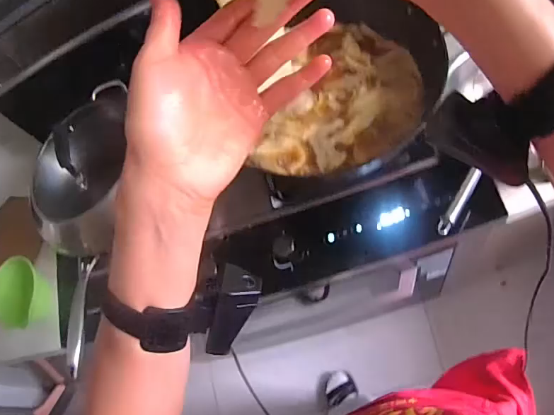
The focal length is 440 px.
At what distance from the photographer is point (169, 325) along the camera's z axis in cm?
27.4

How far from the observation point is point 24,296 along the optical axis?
76.0 centimetres

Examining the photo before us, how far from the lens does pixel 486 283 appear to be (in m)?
1.265

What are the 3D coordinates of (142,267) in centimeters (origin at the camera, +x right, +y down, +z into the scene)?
(-8.2, 3.6, 25.6)

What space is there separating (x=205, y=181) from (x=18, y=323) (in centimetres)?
72.7

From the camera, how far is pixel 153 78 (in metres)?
0.231

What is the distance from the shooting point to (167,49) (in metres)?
0.238

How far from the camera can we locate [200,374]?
144.6 centimetres

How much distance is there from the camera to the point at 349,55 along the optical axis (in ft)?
2.417

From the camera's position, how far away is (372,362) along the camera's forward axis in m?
1.381

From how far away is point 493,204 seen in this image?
70.3 cm

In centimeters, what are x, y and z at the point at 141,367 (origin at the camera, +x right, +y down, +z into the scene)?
(-9.3, 11.0, 27.7)

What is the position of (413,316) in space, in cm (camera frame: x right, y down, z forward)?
(44.4, 35.4, 134.3)
